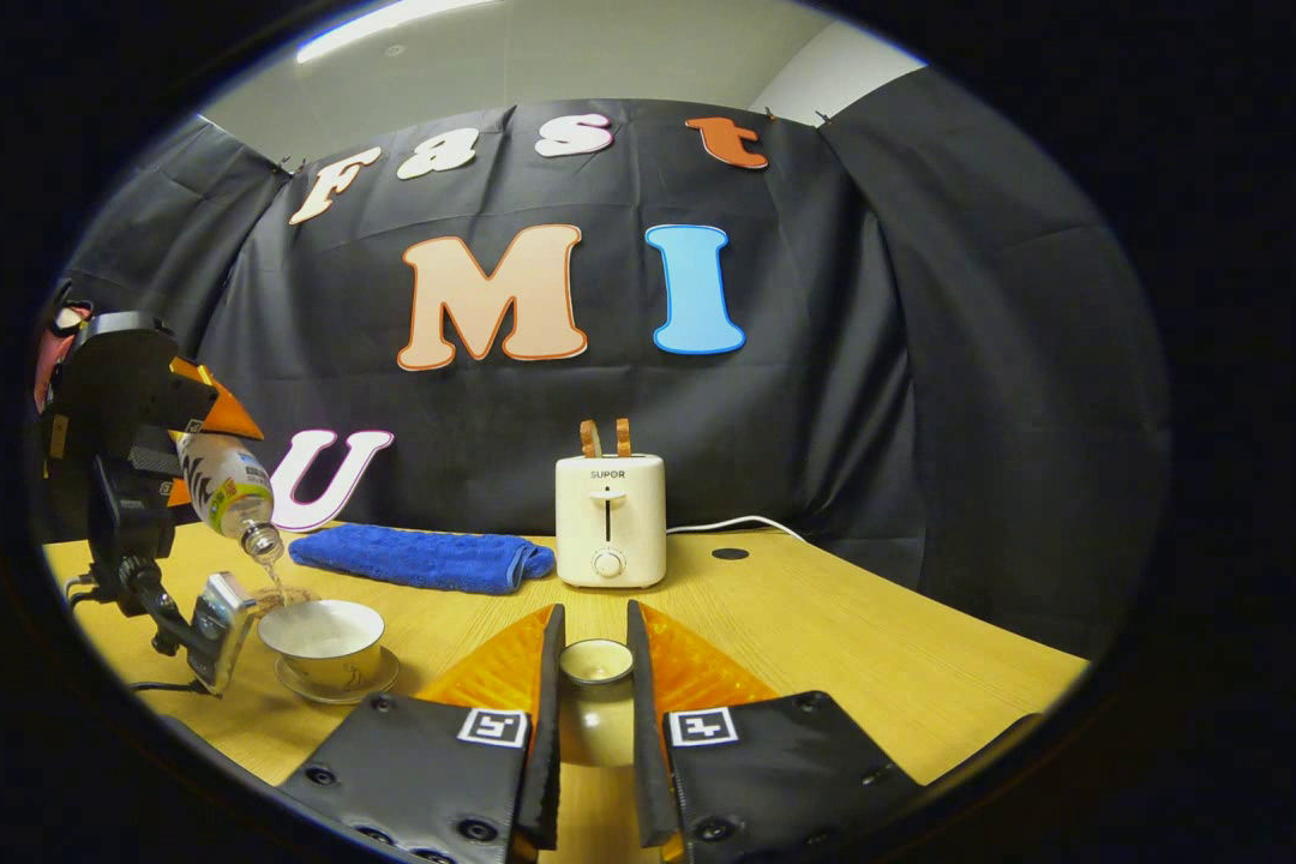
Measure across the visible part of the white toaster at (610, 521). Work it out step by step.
True span ≈ 13.0 cm
Endpoints: (556, 521), (664, 521)
Span in the image = 664 − 556 = 108 px
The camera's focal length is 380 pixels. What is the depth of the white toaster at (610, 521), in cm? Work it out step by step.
Distance = focal length × true span / span in the image = 380 × 13.0 / 108 = 45.7 cm
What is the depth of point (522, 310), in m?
0.714
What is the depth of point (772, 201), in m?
0.666
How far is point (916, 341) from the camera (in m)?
0.540
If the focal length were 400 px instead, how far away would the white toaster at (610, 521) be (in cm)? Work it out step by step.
Distance = focal length × true span / span in the image = 400 × 13.0 / 108 = 48.1 cm
